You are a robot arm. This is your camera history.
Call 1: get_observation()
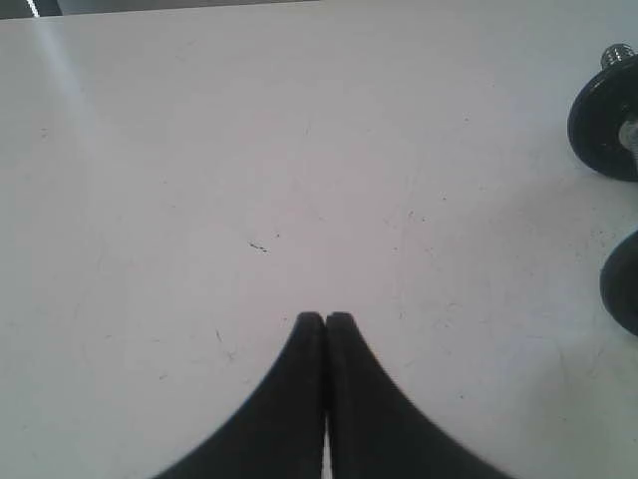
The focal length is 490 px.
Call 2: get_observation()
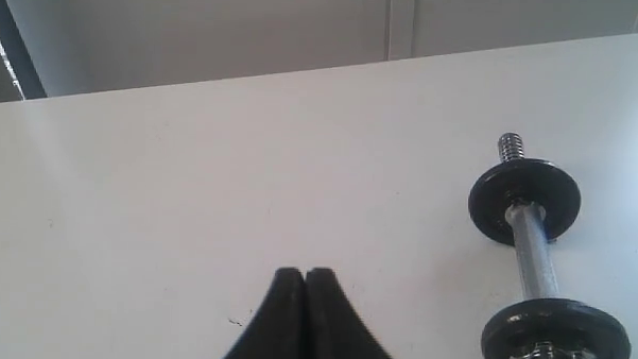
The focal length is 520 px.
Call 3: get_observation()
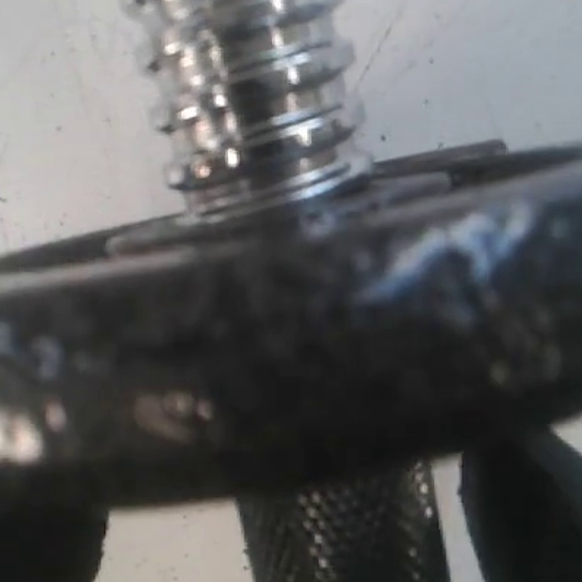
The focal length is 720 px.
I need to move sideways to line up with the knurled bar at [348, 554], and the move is 0.7 cm to the right.
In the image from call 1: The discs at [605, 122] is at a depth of 33.4 cm.
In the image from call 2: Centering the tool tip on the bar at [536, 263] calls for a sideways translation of 17.8 cm to the right.
